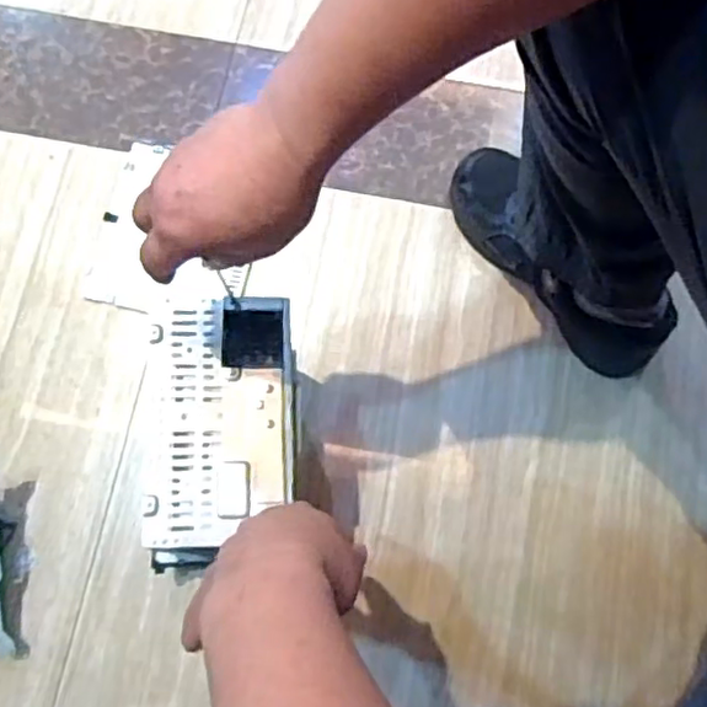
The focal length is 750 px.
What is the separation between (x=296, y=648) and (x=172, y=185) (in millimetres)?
237

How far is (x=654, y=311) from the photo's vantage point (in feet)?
2.099

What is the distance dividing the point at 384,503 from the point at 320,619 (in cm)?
41.6

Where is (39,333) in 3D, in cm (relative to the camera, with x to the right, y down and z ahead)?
(-31.3, -2.0, 75.1)

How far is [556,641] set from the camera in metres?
0.675

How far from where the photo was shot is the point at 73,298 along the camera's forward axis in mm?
759

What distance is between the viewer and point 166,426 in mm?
527

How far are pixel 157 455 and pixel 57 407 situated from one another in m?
0.261

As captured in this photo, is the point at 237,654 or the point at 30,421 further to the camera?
the point at 30,421

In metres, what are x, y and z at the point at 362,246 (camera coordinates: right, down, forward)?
(0.009, -0.110, 0.768)

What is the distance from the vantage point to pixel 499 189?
2.377 ft

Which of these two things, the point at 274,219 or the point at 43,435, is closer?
the point at 274,219

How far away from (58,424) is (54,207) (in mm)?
228

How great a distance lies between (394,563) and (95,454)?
301 mm

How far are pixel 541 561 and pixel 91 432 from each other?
1.446 feet

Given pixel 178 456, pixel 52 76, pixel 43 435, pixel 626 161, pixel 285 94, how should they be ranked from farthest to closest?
pixel 52 76 → pixel 43 435 → pixel 178 456 → pixel 626 161 → pixel 285 94

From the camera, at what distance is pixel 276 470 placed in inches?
20.79

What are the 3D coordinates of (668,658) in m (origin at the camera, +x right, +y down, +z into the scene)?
(0.279, 0.270, 0.669)

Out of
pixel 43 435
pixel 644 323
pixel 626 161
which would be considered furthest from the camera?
pixel 43 435

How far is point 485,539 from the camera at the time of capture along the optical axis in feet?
2.300

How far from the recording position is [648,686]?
66.2cm

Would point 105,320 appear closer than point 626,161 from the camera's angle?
No

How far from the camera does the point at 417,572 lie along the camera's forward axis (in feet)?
2.276
